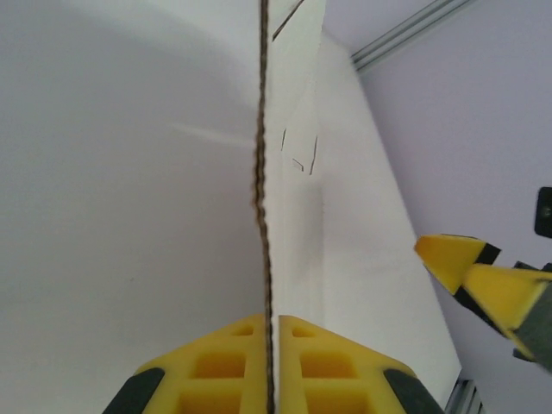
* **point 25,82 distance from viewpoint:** 207 mm
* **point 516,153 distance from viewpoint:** 624 mm
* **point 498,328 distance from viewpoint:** 210 mm
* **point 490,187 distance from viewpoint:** 651 mm
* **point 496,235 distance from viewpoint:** 646 mm
